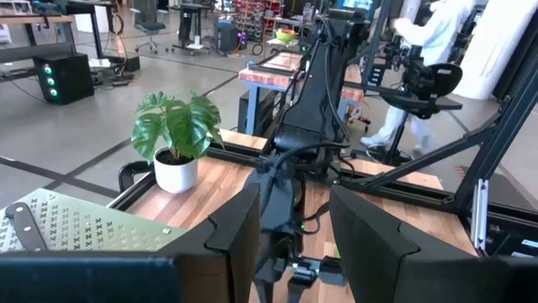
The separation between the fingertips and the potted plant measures 0.437 meters.
